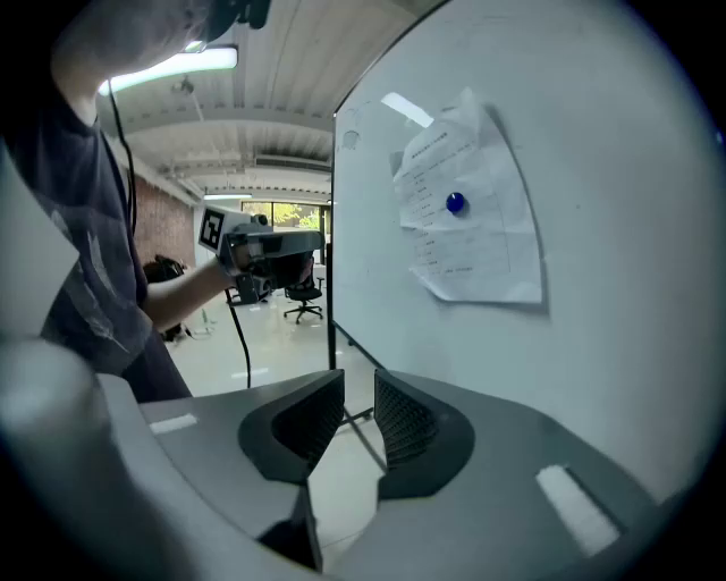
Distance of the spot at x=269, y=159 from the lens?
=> About 233.5 cm.
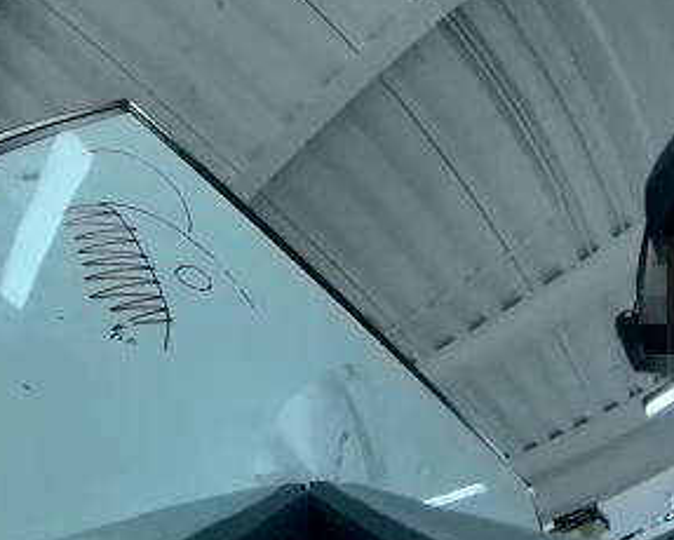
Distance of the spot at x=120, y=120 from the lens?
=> About 35.5 cm.
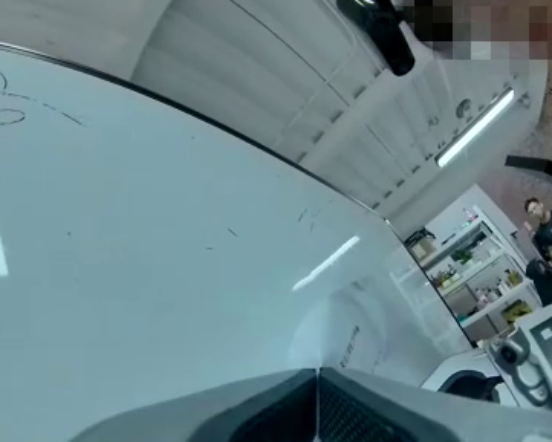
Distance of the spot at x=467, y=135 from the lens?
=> About 199.7 cm.
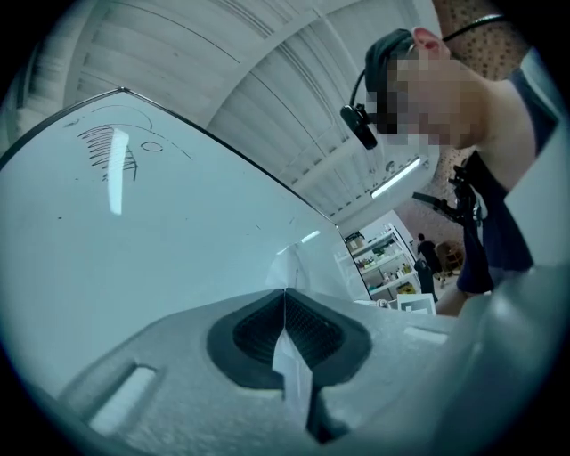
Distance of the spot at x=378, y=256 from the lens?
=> About 228.7 cm.
